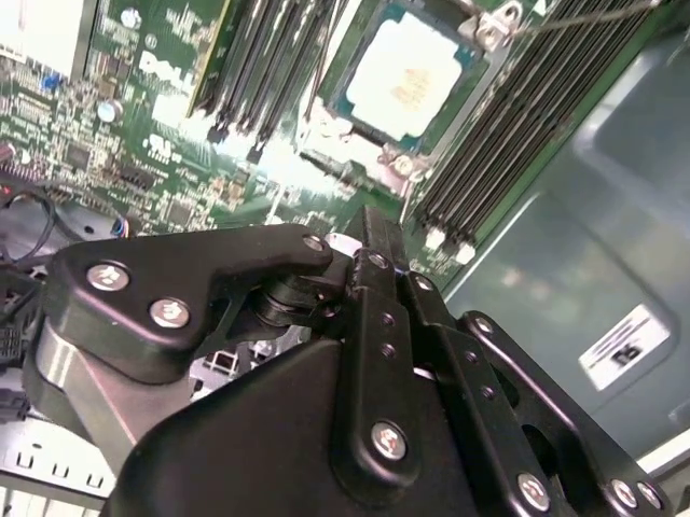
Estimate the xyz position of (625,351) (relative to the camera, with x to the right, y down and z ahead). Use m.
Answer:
(0.099, 0.034, 0.147)

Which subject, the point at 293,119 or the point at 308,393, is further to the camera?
the point at 293,119

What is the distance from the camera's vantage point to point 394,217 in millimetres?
247

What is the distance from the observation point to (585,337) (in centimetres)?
16.5

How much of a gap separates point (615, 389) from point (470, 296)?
0.354 feet

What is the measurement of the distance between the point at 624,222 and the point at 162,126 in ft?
0.72

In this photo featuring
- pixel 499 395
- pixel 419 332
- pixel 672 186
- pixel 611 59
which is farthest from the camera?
pixel 611 59

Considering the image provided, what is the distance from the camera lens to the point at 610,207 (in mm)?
180

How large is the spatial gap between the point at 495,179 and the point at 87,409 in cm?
21.5

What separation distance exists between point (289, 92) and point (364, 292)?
0.14 metres

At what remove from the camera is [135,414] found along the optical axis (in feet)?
0.21

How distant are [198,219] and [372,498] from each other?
0.21 m

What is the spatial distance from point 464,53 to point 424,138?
4.3cm

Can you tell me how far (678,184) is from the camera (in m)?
0.16

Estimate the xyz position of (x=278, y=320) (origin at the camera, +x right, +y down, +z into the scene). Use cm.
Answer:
(-1.7, 1.7, 11.3)

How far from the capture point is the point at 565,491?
9.1 cm

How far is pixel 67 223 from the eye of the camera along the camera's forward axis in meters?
0.26

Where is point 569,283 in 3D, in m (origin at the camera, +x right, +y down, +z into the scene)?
(0.098, 0.012, 0.183)

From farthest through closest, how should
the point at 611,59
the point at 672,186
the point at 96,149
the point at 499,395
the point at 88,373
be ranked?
the point at 96,149, the point at 611,59, the point at 672,186, the point at 499,395, the point at 88,373

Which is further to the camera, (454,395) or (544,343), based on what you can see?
(544,343)

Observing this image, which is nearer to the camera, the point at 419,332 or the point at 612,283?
the point at 419,332

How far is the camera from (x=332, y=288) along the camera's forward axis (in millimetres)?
117

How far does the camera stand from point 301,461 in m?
0.06
